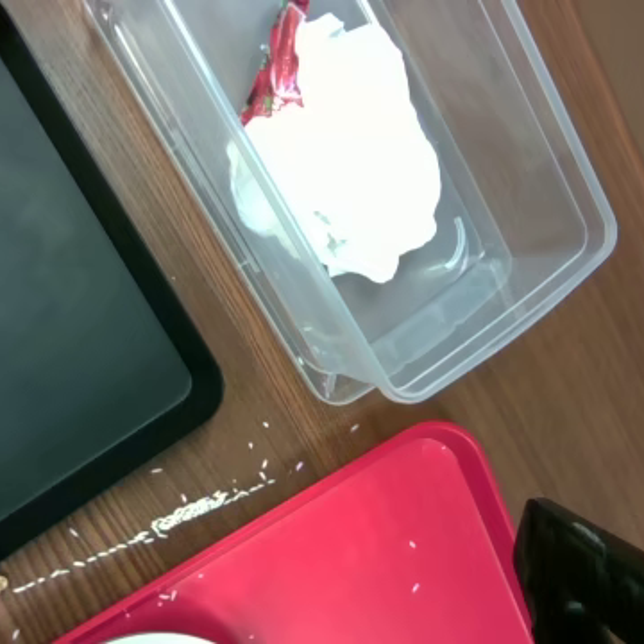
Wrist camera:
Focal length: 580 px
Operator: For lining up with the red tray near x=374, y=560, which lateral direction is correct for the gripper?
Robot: right
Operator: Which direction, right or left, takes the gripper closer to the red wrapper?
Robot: right
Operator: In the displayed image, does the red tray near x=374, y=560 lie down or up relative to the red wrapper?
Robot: down
